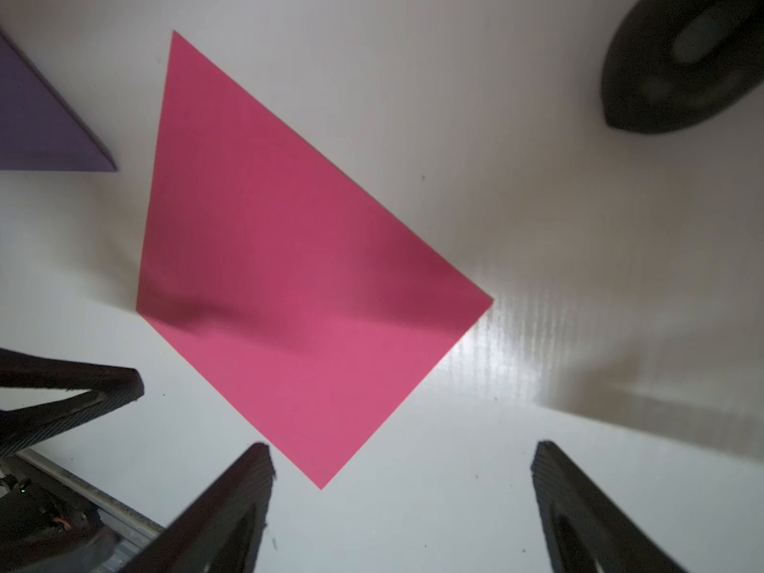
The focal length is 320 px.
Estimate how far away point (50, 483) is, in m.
0.356
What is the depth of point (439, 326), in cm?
11.3
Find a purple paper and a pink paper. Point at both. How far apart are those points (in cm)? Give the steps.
Purple paper: pixel (42, 146), depth ≈ 14.6 cm
Pink paper: pixel (310, 305), depth ≈ 13.0 cm
Difference across the image ≈ 14.2 cm
Depth difference = 14.6 − 13.0 = 1.6 cm
Distance = √(difference across the image² + depth difference²) = √(14.2² + 1.6²) = 14.3 cm
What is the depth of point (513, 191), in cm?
9.0
